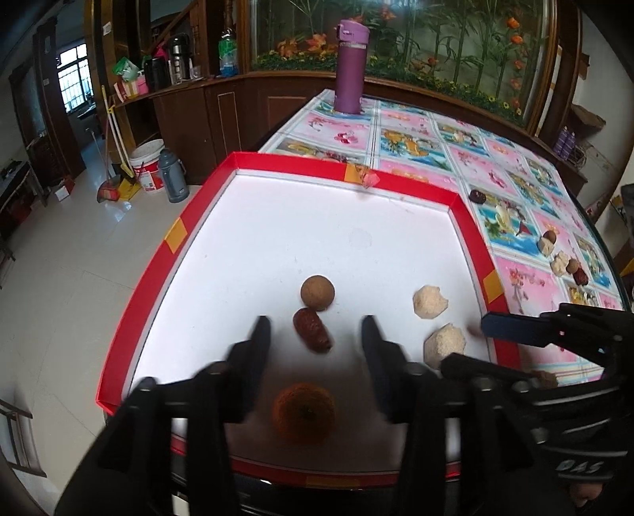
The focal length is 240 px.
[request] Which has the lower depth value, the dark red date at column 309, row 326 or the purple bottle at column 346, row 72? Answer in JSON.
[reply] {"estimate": "dark red date"}
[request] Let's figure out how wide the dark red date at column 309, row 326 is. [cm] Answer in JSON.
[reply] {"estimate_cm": 1.6}
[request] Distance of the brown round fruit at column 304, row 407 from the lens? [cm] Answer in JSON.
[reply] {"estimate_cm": 9.8}
